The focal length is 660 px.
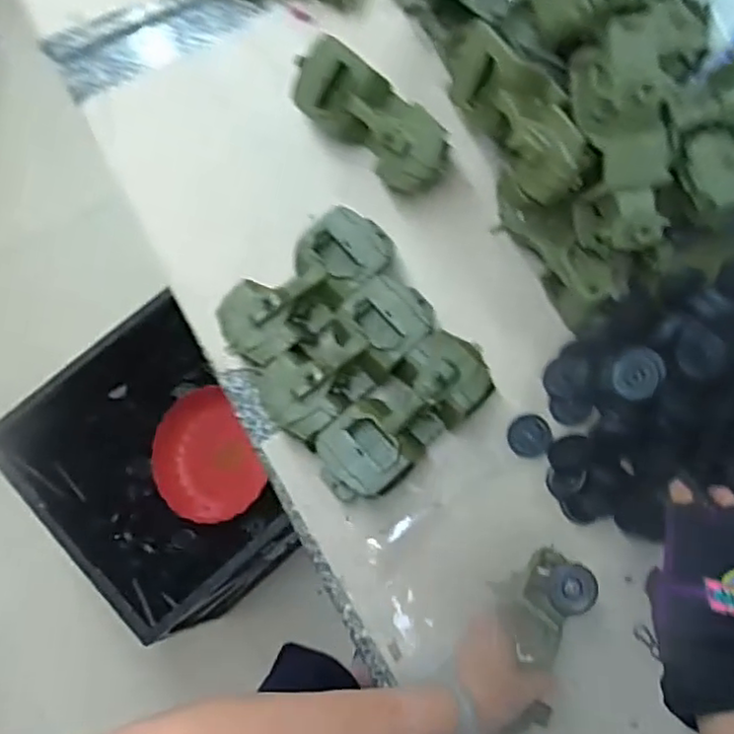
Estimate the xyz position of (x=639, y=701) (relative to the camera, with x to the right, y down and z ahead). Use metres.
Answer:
(0.266, 0.326, 0.576)

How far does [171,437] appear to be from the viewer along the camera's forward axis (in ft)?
4.304

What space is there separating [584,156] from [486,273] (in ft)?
0.586

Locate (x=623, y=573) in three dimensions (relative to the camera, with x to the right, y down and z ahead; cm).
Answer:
(26.2, 21.1, 62.0)

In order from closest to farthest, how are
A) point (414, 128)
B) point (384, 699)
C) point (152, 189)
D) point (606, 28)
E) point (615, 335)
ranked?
point (384, 699)
point (606, 28)
point (615, 335)
point (414, 128)
point (152, 189)

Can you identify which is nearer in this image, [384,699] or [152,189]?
[384,699]

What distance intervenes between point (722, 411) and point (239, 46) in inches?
26.03

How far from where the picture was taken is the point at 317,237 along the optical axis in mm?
677

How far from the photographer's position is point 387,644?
0.621 meters

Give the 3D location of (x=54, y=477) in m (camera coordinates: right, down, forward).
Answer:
(-0.556, 0.211, 1.279)

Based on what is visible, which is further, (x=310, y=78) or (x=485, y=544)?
(x=310, y=78)

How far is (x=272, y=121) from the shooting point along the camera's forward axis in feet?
2.570

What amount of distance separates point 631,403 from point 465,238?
0.901 ft

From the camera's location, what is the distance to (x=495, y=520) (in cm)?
64.7

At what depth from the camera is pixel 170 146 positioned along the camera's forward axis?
0.806 m

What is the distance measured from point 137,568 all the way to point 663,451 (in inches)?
39.04

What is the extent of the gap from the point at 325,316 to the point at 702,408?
380 mm

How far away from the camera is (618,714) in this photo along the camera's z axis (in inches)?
23.33

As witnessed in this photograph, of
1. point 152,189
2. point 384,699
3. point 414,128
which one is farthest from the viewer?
point 152,189

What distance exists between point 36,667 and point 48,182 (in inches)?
43.62

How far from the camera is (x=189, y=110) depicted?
2.649ft

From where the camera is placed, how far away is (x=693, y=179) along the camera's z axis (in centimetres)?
59.9

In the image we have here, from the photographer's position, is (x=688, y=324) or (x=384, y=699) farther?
(x=688, y=324)
